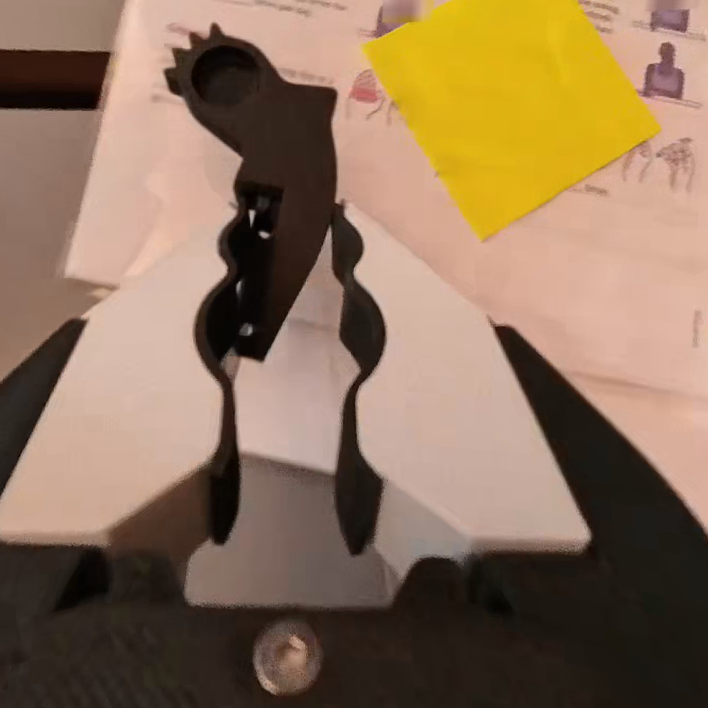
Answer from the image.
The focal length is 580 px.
Question: Distance of the spot at pixel x=79, y=479 from the lens? Tell me briefly.
Answer: 69 mm or so.

Question: From the camera, how far is the spot at pixel x=161, y=608? Tell me briefly.
Answer: The spot at pixel x=161, y=608 sits about 58 mm away.

Question: Which of the spot at pixel x=564, y=550 or the spot at pixel x=572, y=188 is the shorter distance from the camera? Tell me briefly.
Answer: Closer: the spot at pixel x=564, y=550

Question: Measure how much further back the spot at pixel x=629, y=421 is relative to the spot at pixel x=339, y=496. Tell me briefly.
Answer: 119 mm farther.

Question: Depth to the spot at pixel x=646, y=557, please. Tell me briefly.
Answer: 70 mm or so.

Question: Tell me the distance between the spot at pixel x=629, y=421 and the spot at pixel x=564, y=550. Tell me briefly.
Answer: It comes to 148 mm.

Question: Report the point-to-point distance between the spot at pixel x=339, y=496 and the spot at pixel x=646, y=557. Tell me briefly.
Answer: Around 36 mm.

